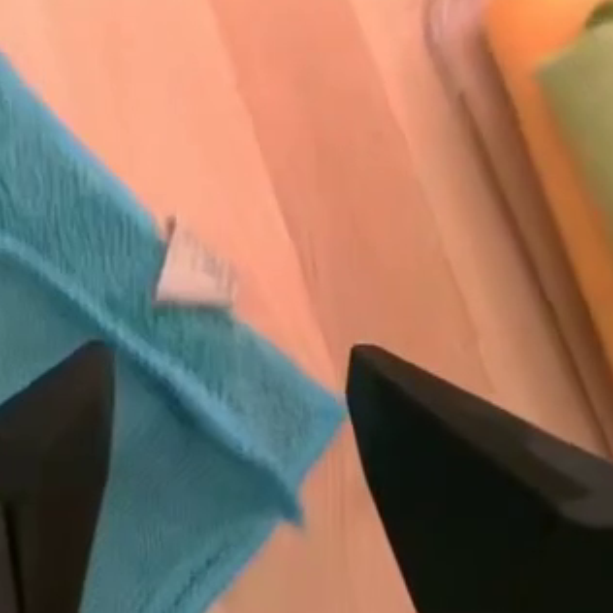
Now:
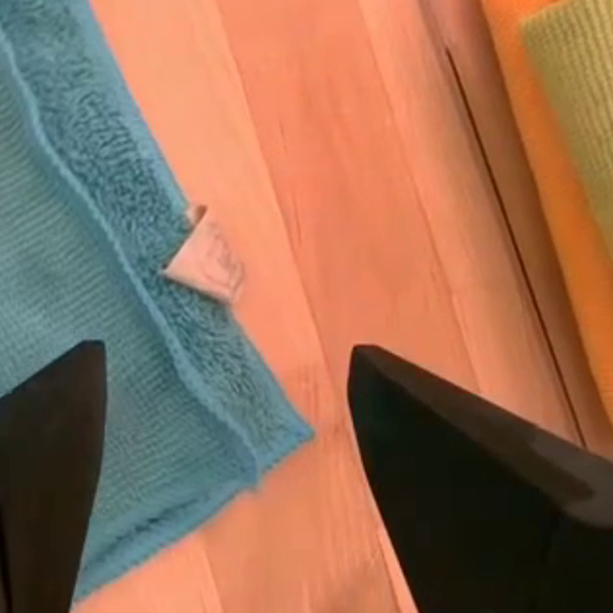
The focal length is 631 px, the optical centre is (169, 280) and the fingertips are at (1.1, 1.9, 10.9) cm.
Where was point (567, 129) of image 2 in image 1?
[589, 170]
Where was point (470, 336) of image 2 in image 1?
[499, 381]
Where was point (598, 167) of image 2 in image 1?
out of view
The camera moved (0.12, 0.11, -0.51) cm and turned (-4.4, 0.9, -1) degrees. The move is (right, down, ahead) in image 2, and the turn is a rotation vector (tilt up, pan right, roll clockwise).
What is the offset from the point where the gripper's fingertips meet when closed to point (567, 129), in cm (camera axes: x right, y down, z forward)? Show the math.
In image 1: (589, 170)
Lens distortion: small
With the camera's turn undone = (589, 170) rotated by (4.4, -0.9, 1) degrees = (584, 128)
Shift in x = 584 - 567 = 17 px
Pixels from centre = 584 - 169 = 415 px
Depth = (focal length * move right - pixels from centre * move ahead) / shift = (631 * 0.12 - 415 * (-0.51)) / 17 = (75.72 - (-211.65)) / 17 = 287.37 / 17 = 16.9 cm
Right of the camera ~ 10.8 cm
Down from the camera ~ -4.1 cm
From the fingertips = (right, down, depth) - fingertips = (10.8, -4.1, 16.9) - (1.1, 1.9, 10.9) = (9.7, -6.0, 6.0) cm
Would the fingertips close on that exact spot? no
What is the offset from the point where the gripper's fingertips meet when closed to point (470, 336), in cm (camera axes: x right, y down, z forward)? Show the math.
In image 1: (499, 381)
Lens distortion: small
With the camera's turn undone = (499, 381) rotated by (4.4, -0.9, 1) degrees = (482, 337)
Shift in x = 482 - 470 = 12 px
Pixels from centre = 482 - 169 = 313 px
Depth = (focal length * move right - pixels from centre * move ahead) / shift = (631 * 0.12 - 313 * (-0.51)) / 12 = (75.72 - (-159.63)) / 12 = 235.35 / 12 = 19.6 cm
Right of the camera = (x - centre x) * depth / focal length = (470 - 169) * 19.6 / 631 = 9.3 cm
Down from the camera = (y - centre y) * depth / focal length = (336 - 280) * 19.6 / 631 = 1.7 cm
From the fingertips = (right, down, depth) - fingertips = (9.3, 1.7, 19.6) - (1.1, 1.9, 10.9) = (8.2, -0.2, 8.7) cm
Would the fingertips close on that exact spot? no
